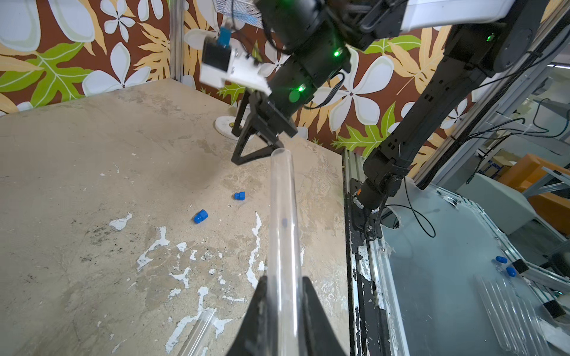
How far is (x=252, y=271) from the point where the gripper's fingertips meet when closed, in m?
0.243

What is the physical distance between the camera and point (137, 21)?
1.919 ft

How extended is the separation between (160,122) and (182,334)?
467 millimetres

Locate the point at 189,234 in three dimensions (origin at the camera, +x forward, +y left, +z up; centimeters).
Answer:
(32.4, 15.3, -9.0)

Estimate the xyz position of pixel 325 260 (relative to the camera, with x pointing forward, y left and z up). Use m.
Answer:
(0.378, -0.079, -0.151)

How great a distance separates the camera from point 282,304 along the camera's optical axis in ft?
0.218

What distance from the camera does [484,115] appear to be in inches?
23.76

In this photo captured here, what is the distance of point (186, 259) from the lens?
29.5 cm

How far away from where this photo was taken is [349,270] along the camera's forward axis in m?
0.384

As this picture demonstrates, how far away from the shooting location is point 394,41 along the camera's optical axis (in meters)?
0.588

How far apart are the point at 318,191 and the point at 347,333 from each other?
0.298 metres

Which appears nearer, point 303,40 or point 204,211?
point 303,40

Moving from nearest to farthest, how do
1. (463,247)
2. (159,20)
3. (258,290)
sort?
(258,290), (463,247), (159,20)

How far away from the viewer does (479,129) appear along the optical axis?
0.627 metres

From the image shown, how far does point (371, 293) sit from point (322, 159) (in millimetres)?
402

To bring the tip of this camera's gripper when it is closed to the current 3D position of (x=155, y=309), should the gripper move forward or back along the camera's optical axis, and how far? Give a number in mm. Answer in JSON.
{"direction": "forward", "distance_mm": 146}

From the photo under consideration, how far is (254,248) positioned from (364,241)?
0.837 ft

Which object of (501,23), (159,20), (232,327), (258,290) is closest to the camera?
(258,290)

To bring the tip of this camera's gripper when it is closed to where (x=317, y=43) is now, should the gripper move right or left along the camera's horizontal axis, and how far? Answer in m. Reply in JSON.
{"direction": "right", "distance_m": 0.041}

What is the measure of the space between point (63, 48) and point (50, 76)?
66 millimetres

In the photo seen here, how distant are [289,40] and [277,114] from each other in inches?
3.12

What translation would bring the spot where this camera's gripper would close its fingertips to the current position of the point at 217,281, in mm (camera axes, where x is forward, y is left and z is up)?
(192, 95, -93)

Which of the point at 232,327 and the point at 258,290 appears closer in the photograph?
the point at 258,290

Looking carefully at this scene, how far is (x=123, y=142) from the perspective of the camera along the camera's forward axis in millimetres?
426

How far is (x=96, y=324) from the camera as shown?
0.216 metres

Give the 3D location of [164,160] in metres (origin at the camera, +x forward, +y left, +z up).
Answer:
(0.429, 0.255, 0.031)
